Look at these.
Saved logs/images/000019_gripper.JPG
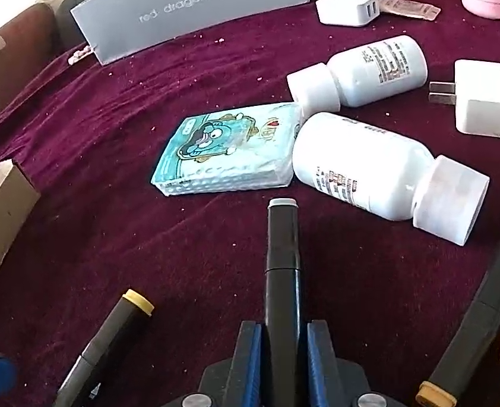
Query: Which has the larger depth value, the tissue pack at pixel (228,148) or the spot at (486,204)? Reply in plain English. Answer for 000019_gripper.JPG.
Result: My answer is the tissue pack at pixel (228,148).
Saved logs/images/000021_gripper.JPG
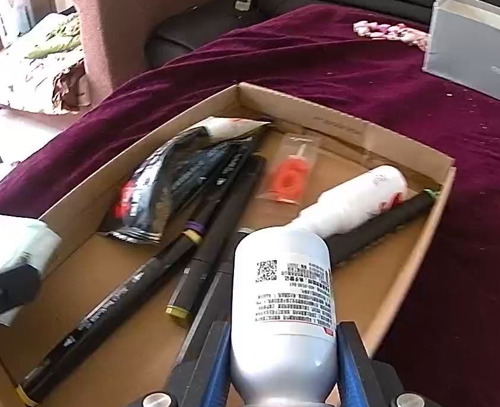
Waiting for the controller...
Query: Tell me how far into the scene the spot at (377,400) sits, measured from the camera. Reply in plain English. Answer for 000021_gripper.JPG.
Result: 7.0 centimetres or so.
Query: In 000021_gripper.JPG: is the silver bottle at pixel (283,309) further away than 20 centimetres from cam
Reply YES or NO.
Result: NO
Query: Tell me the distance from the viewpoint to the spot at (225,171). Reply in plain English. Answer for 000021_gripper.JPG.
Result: I'd estimate 25.4 centimetres.
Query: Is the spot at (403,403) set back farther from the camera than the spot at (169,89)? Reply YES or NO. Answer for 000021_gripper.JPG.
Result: NO
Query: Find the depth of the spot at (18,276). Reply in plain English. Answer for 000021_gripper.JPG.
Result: The camera is 13.7 centimetres from the spot at (18,276).
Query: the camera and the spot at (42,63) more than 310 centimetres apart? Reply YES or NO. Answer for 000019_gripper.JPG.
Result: NO
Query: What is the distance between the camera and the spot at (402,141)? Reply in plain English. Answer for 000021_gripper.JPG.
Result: I'd say 24.8 centimetres.
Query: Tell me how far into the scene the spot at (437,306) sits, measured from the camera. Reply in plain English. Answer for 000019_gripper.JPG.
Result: I'd estimate 11.1 centimetres.
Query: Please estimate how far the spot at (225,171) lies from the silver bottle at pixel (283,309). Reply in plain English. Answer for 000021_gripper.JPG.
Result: Approximately 16.5 centimetres.
